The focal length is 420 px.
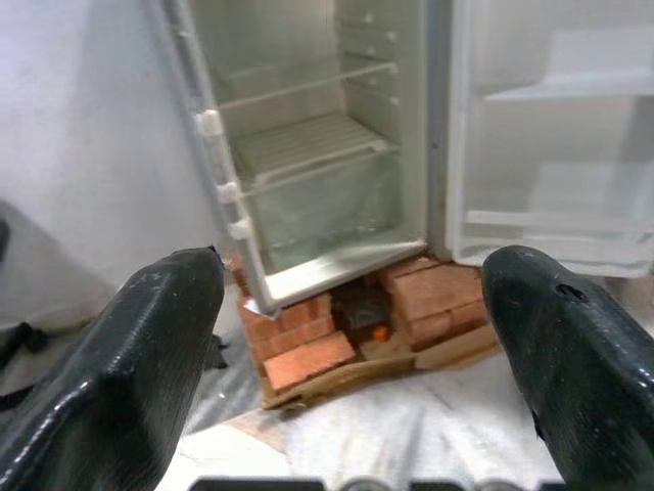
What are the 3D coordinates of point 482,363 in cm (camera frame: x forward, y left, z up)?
(98.4, -36.3, -28.2)

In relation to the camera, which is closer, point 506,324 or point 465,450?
point 506,324

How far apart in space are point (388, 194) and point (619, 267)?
1.583 feet

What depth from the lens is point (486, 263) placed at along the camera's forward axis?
10.4 centimetres

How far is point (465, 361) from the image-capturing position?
989mm

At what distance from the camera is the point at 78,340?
0.065 meters

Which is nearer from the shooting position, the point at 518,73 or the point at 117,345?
the point at 117,345

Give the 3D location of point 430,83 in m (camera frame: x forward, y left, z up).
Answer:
(0.746, -0.182, 0.288)

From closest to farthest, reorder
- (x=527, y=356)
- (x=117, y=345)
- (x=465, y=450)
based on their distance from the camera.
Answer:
(x=117, y=345) < (x=527, y=356) < (x=465, y=450)

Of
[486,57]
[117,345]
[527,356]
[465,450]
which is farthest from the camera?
[465,450]

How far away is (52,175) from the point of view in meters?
1.012

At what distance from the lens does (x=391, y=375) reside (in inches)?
38.61

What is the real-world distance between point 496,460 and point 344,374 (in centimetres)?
34.4

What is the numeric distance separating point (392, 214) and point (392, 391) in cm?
41.5

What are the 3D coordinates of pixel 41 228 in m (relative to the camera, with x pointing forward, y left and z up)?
(1.064, 0.736, 0.040)

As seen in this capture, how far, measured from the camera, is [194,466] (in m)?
0.869

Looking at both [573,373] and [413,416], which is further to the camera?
[413,416]

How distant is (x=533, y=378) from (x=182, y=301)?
67mm

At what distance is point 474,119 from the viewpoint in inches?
27.77

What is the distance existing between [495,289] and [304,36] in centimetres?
100.4

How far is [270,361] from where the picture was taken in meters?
0.980

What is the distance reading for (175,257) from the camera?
8.9cm

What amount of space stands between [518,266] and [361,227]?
915 millimetres
